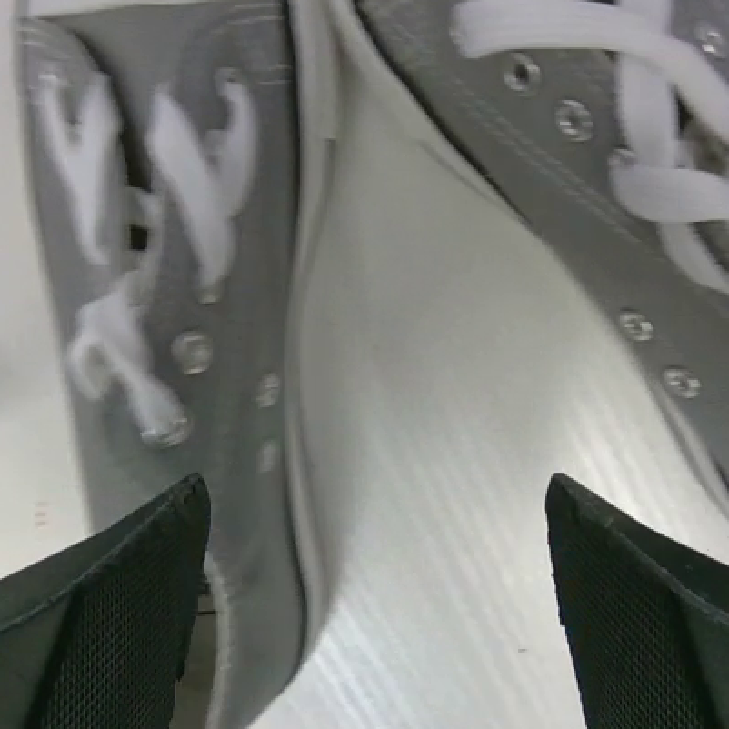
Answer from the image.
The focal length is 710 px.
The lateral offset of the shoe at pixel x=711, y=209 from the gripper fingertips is six centimetres right.
